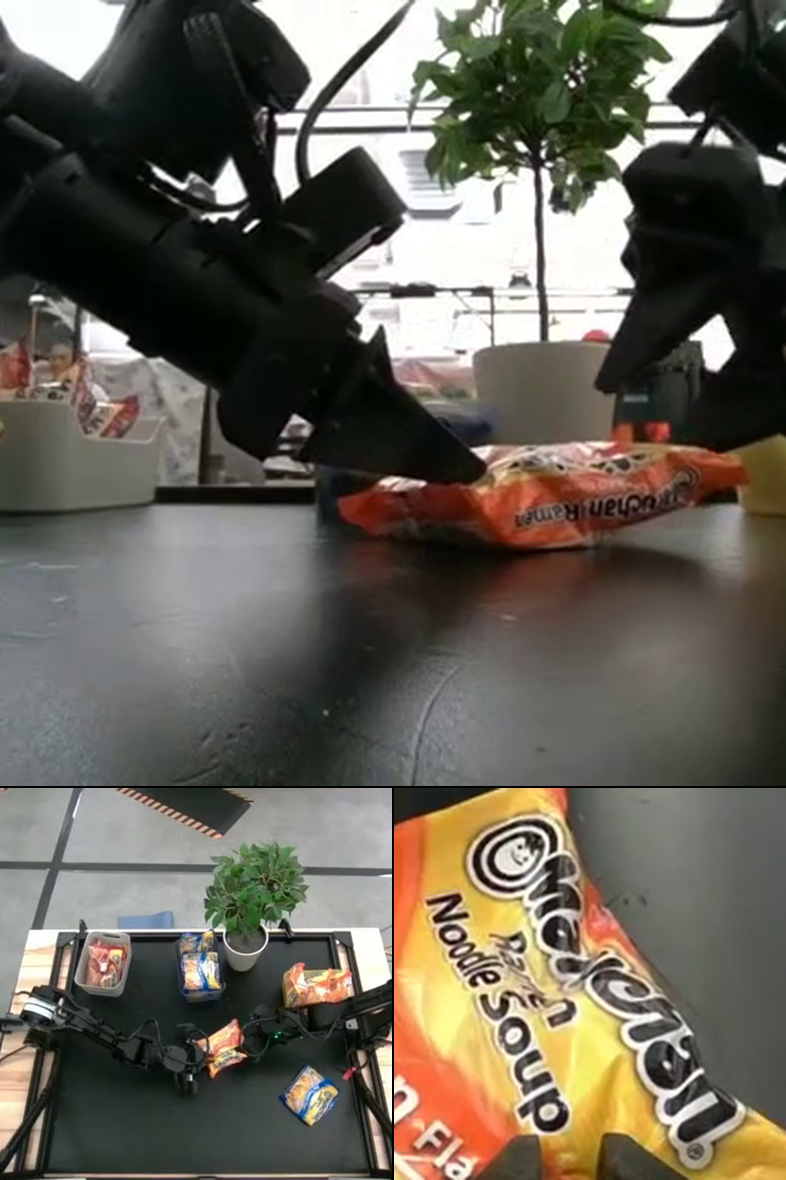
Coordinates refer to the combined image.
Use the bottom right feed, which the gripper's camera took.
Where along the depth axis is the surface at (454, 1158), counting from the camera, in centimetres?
The depth is 9.0 centimetres.
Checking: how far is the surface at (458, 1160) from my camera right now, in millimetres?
Approximately 90 millimetres.
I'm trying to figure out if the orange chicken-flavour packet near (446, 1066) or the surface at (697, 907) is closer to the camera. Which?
The orange chicken-flavour packet near (446, 1066) is the nearer one.
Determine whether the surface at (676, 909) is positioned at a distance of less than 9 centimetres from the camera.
no
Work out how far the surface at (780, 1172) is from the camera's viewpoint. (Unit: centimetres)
About 9.5 centimetres.
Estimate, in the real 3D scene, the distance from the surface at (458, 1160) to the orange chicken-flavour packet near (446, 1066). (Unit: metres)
My estimate is 0.015 metres.
